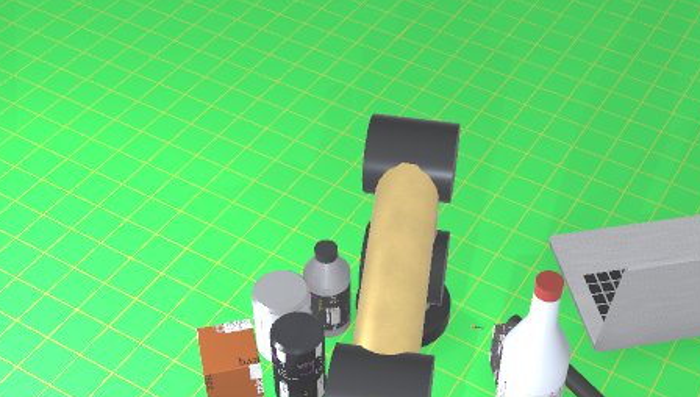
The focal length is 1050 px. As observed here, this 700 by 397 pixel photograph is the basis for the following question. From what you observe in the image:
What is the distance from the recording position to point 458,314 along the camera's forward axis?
144.3 cm

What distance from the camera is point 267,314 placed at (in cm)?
131.7

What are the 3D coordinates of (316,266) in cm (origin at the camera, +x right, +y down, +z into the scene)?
(-4.2, 8.7, 134.7)

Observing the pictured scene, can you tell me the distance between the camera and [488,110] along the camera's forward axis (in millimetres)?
1760

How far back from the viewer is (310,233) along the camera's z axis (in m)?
1.56

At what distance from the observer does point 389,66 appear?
1848 mm

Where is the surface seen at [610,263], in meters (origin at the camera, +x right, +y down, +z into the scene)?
(0.374, 0.093, 1.493)

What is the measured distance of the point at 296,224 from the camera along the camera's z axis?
61.87 inches

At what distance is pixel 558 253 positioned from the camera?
1507 millimetres

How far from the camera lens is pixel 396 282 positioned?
1.16 meters
